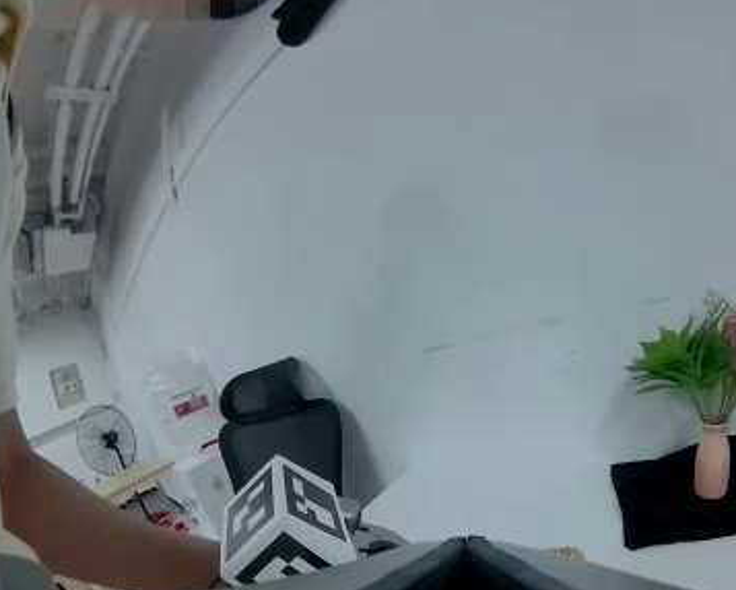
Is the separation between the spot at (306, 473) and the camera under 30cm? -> yes
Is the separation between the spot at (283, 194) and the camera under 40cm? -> no
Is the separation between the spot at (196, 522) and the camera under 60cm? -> no
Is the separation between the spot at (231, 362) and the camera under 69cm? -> no
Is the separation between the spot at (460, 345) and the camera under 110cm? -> yes
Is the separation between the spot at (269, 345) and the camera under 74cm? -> no
